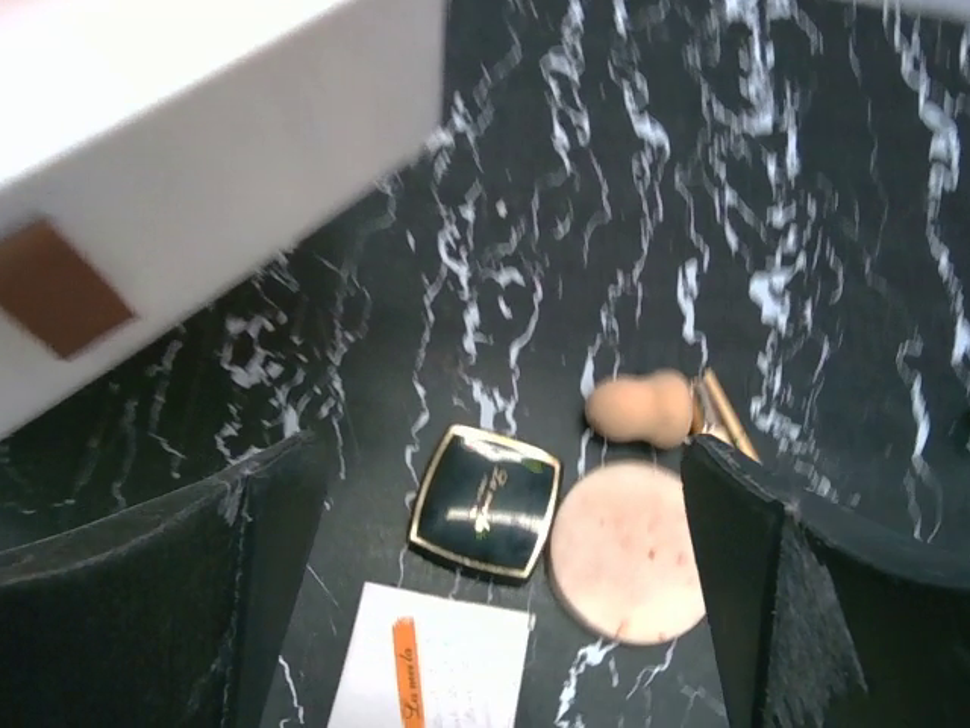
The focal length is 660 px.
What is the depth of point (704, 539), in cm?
13.2
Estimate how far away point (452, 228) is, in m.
0.40
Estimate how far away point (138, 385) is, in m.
0.34
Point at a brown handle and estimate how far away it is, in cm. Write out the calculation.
Pixel: (43, 284)
Edges: (13, 321), (80, 255)
Size in pixels = sqrt((80 - 13)^2 + (321 - 255)^2) = 94 px
Real size: about 2.1 cm
Depth = focal length * real size / size in pixels = 660 * 2.1 / 94 = 14.7 cm
